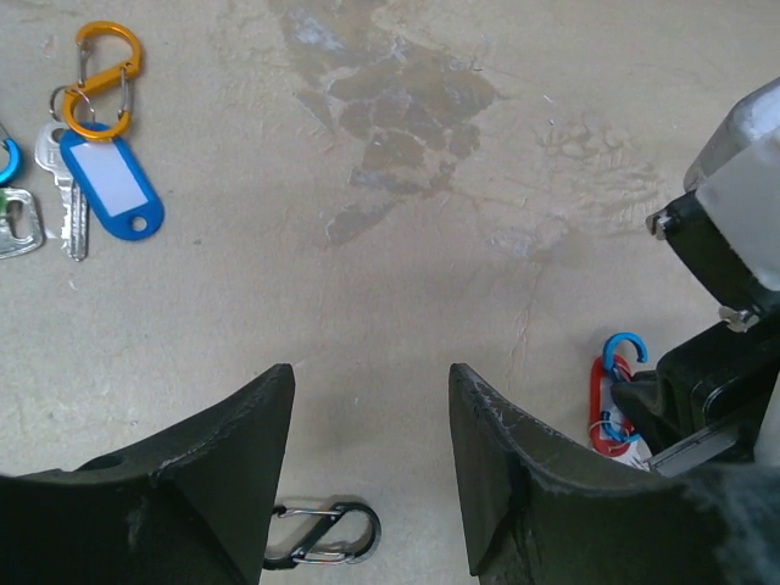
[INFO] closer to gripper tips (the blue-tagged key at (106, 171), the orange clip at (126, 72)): The blue-tagged key
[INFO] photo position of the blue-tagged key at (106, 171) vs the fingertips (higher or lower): Higher
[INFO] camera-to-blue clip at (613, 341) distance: 8.9 inches
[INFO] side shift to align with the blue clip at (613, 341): 4.5 inches to the right
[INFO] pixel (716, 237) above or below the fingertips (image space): Above
